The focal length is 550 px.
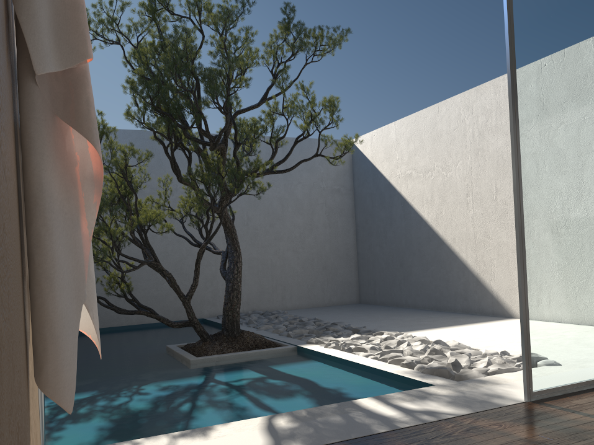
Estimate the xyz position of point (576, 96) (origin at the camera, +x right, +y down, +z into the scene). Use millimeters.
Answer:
(1555, -695, 3113)

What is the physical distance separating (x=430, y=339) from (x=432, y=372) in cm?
151

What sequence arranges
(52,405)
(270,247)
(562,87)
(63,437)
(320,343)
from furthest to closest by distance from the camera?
(270,247) → (320,343) → (52,405) → (562,87) → (63,437)

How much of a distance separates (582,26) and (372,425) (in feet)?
8.15

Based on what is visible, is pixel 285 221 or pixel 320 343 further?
pixel 285 221

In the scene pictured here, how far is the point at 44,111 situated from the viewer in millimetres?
1141

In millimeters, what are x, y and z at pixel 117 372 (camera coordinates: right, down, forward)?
(-1482, 1233, 4440)

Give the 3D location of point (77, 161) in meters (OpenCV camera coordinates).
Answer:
(-0.50, -0.14, 1.27)

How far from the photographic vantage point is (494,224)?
6.45 meters

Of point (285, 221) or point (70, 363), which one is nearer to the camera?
point (70, 363)

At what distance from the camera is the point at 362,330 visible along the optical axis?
18.6 ft

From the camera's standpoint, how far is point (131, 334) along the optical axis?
6875mm

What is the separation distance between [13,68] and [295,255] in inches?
299

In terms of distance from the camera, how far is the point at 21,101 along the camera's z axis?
3.66ft

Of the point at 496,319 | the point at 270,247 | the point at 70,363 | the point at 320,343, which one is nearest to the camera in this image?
the point at 70,363

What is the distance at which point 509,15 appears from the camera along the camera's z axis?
115 inches

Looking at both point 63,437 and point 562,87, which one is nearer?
point 63,437

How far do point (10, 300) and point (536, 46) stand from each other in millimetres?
3030

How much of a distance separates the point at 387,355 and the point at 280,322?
2.82 metres

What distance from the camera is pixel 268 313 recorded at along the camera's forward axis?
7.87m

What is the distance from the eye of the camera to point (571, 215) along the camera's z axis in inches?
119

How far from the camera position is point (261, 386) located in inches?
144

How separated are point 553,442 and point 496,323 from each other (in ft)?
12.6
